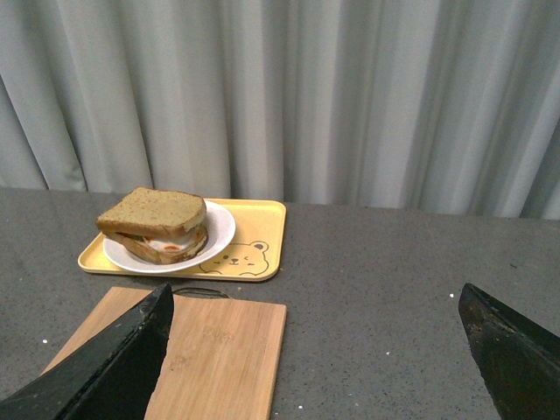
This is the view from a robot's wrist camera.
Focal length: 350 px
**Question:** Would moving the bread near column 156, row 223 left or right bring it to the horizontal centre of the image?
A. right
B. left
**Answer:** A

**Question:** Is the width of the bread small enough for fingers that open to 8 cm?
A. Yes
B. No
**Answer:** B

